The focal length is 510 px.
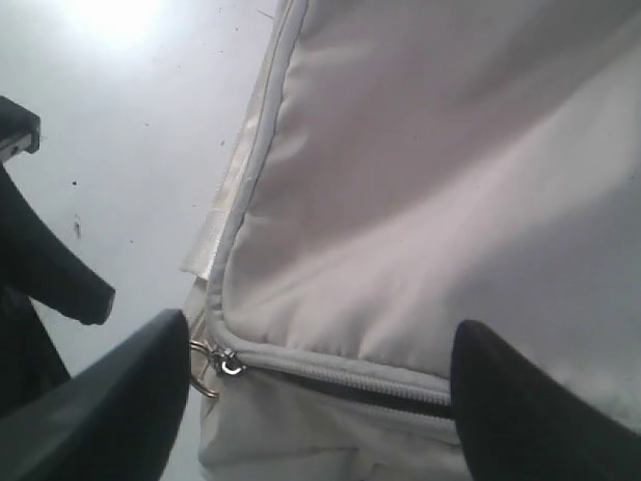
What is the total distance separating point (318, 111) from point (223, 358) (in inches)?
4.77

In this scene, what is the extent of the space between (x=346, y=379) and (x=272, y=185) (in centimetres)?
9.7

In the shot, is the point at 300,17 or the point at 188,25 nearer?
the point at 300,17

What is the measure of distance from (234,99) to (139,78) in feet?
0.40

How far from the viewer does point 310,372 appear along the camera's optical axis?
19.5 centimetres

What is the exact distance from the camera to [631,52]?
0.794 ft

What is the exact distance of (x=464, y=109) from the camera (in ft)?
0.83

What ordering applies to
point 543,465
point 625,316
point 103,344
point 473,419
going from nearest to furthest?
point 543,465 < point 473,419 < point 625,316 < point 103,344

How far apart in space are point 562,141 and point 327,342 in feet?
0.49

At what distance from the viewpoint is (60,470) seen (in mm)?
62

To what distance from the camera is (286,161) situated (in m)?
0.24

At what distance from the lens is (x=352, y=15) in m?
0.25

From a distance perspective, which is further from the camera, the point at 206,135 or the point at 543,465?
the point at 206,135

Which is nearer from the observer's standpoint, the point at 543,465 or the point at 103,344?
the point at 543,465

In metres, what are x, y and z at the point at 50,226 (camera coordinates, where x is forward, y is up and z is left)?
(0.489, 0.013, 0.255)

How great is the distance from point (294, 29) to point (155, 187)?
0.850 feet

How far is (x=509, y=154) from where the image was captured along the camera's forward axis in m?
0.25

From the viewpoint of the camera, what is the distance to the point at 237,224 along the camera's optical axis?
0.773ft

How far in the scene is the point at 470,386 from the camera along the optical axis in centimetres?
10.0

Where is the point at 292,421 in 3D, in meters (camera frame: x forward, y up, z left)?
(0.209, -0.072, 0.011)

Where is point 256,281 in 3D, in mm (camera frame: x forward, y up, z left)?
(228, -18, 29)

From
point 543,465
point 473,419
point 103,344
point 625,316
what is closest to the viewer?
point 543,465
